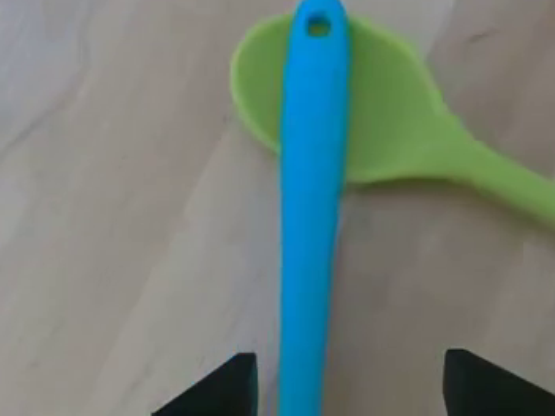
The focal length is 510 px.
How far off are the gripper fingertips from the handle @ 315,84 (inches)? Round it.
About 3 inches straight-line.
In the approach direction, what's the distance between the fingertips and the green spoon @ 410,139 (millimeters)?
Around 46 millimeters to go.
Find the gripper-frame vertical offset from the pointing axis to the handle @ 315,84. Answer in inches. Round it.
The gripper's vertical error to the handle @ 315,84, expressed in its own frame, is 2 inches up.
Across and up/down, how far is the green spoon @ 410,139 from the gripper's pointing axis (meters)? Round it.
Move the gripper 0.02 meters right and 0.04 meters up.
